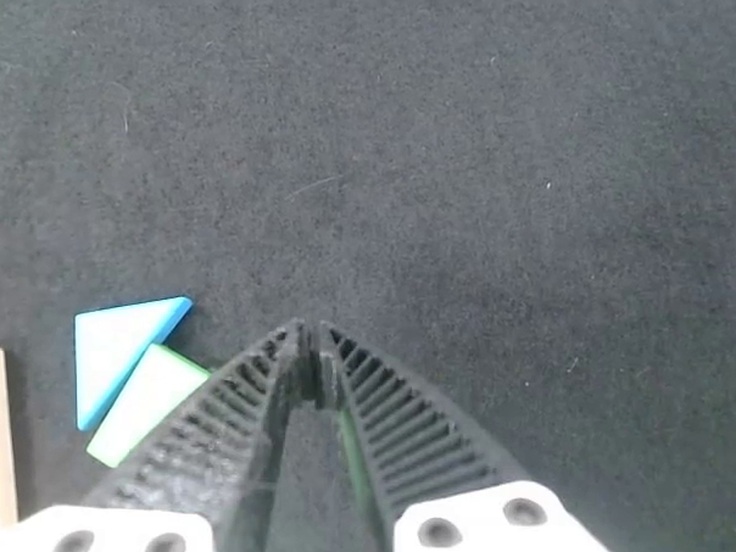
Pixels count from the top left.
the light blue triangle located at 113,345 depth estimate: 0.165 meters
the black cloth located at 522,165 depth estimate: 0.176 meters
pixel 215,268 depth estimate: 0.176 meters
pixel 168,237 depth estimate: 0.179 meters
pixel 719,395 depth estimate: 0.159 meters
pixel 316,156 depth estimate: 0.181 meters
